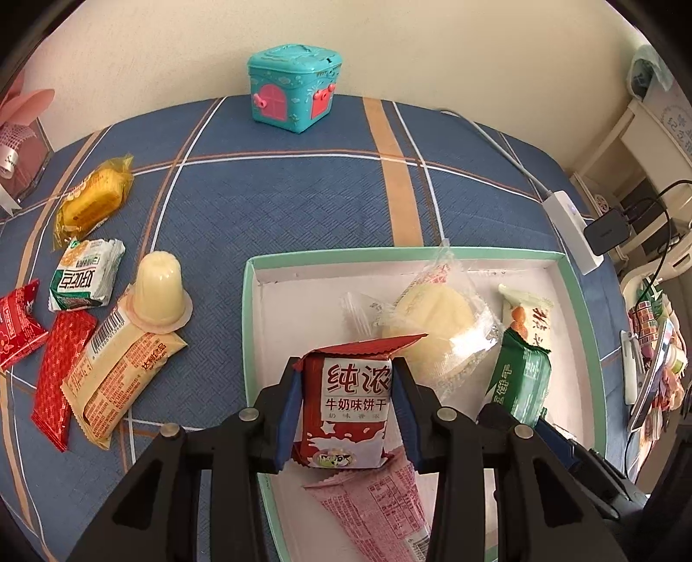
Estimate depth: point (x=563, y=354). Use centimeters.
Close to 19.0 centimeters.
Estimate depth: point (x=203, y=248). Use centimeters.
Close to 17.2 centimeters.
Estimate depth: point (x=571, y=254). Use centimeters.
Close to 25.4 centimeters.
Estimate depth: point (x=170, y=427). Use centimeters.
Close to 6.4 centimeters.
Estimate depth: point (x=273, y=424). Use centimeters.
Close to 7.5 centimeters.
Estimate depth: point (x=468, y=159). Use centimeters.
Close to 26.7 centimeters.
What depth would a depth sensor at the camera report for point (x=181, y=410) (centimeters)?
It's roughly 13.2 centimeters from the lens.
